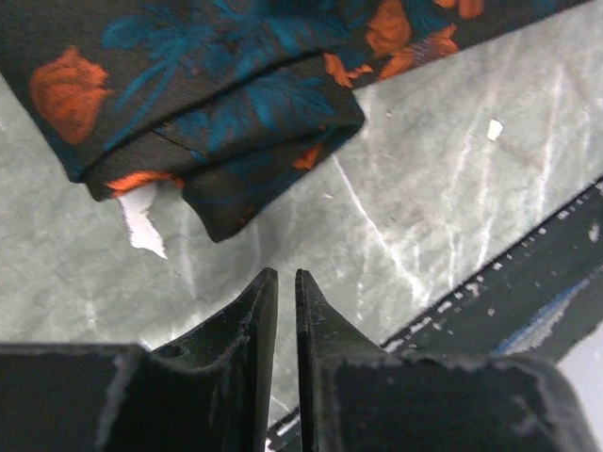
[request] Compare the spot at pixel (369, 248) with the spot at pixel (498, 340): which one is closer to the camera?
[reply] spot at pixel (369, 248)
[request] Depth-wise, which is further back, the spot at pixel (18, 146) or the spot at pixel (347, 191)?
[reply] spot at pixel (347, 191)
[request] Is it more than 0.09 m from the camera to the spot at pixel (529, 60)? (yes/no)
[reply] Yes
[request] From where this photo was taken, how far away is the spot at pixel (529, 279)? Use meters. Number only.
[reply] 0.256
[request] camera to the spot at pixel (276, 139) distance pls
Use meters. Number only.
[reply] 0.101
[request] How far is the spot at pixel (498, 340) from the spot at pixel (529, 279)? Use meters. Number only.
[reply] 0.044
